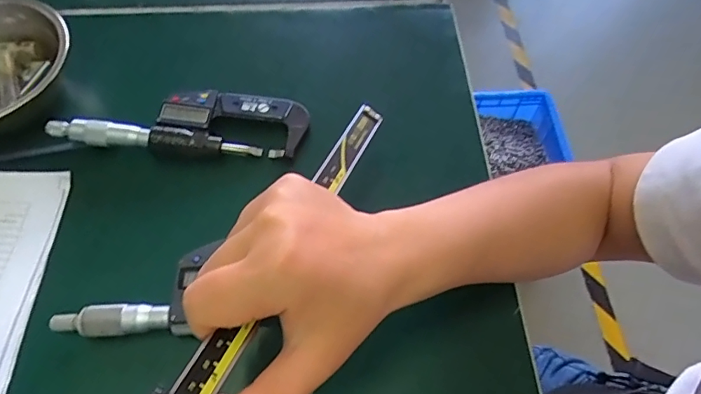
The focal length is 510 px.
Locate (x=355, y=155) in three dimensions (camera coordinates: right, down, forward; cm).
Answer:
(0.3, -2.5, 31.5)

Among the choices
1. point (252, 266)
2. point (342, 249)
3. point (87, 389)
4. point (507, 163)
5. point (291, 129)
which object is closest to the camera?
point (252, 266)

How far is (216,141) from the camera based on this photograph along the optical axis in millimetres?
375

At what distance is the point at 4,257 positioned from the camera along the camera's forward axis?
1.113ft

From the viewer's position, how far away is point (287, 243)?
0.679 ft

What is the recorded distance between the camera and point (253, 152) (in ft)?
1.24

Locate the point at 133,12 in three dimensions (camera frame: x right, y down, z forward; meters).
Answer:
(-0.195, -0.165, 0.456)

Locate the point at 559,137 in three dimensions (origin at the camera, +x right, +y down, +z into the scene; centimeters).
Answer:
(42.9, -12.3, 104.1)

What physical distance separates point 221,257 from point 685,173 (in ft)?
0.78

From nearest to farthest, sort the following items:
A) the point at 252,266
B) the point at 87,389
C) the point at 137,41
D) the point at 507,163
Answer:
the point at 252,266
the point at 87,389
the point at 137,41
the point at 507,163

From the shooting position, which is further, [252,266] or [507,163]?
[507,163]

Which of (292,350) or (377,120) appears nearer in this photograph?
(292,350)

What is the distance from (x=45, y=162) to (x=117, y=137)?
2.26 inches

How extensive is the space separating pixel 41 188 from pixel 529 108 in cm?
100.5

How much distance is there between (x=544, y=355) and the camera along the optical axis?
53.5cm

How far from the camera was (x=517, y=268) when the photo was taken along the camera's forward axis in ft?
0.99

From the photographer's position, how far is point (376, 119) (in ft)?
1.09

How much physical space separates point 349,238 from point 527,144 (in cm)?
96.0

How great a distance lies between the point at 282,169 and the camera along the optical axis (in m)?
0.39

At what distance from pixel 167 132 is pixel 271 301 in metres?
0.21

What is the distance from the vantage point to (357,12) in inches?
18.17

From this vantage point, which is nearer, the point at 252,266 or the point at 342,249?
the point at 252,266

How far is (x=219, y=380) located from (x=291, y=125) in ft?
0.73
